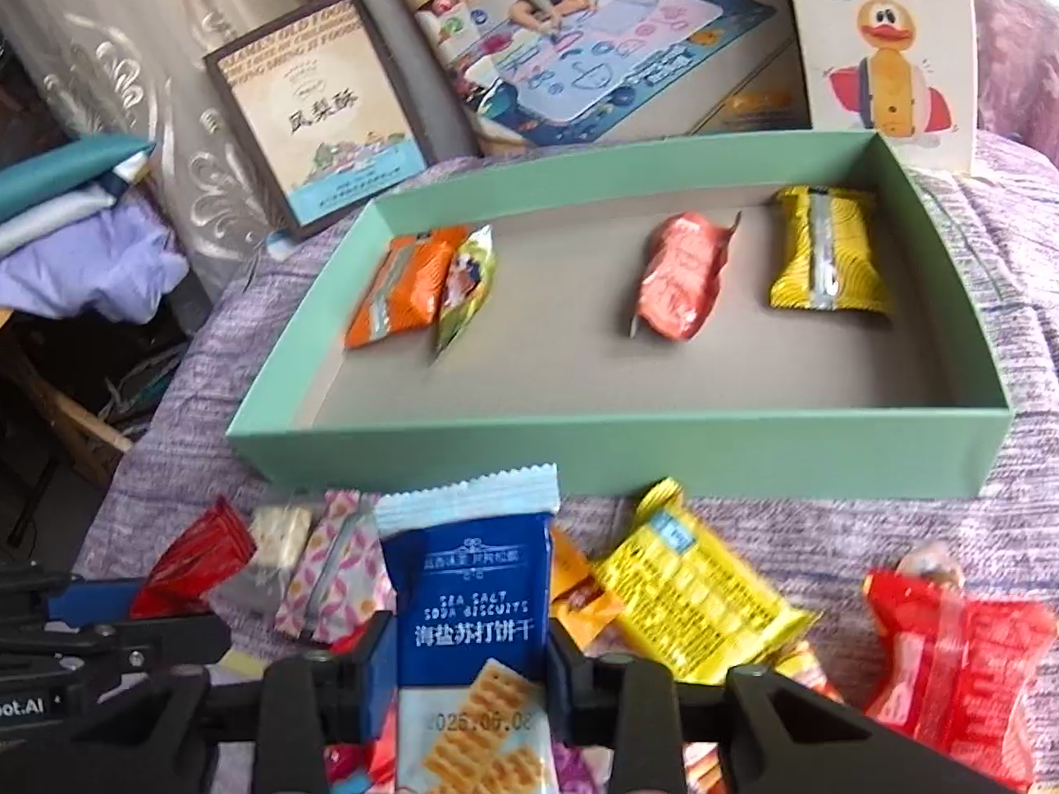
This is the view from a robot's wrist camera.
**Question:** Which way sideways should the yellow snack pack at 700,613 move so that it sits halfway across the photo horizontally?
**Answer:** left

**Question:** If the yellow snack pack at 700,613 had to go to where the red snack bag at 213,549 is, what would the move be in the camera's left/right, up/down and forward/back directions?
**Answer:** 17.8 centimeters left; 2.4 centimeters up; 0.4 centimeters back

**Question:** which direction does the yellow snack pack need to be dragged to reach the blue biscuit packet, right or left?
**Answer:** left

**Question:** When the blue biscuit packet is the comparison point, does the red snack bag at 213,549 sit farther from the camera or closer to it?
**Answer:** farther

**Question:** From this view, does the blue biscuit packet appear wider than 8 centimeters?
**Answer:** no

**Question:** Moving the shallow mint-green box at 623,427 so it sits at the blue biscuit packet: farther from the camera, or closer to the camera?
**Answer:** closer

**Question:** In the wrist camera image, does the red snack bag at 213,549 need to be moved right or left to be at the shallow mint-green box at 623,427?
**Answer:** right

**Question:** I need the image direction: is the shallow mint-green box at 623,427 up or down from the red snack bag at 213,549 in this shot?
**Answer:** up

